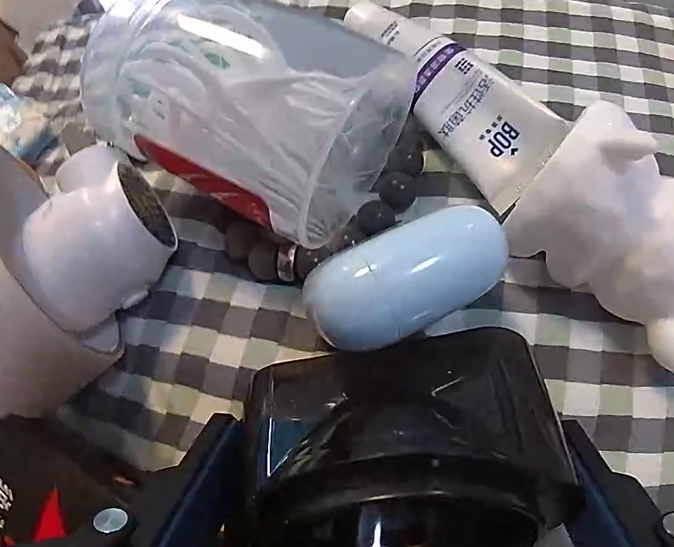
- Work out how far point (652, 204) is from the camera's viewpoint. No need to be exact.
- 99 millimetres
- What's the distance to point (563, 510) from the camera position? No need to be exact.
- 79 millimetres
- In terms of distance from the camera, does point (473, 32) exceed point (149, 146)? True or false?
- True
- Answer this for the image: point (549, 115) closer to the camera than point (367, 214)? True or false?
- True
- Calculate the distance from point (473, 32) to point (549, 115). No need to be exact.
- 80 millimetres
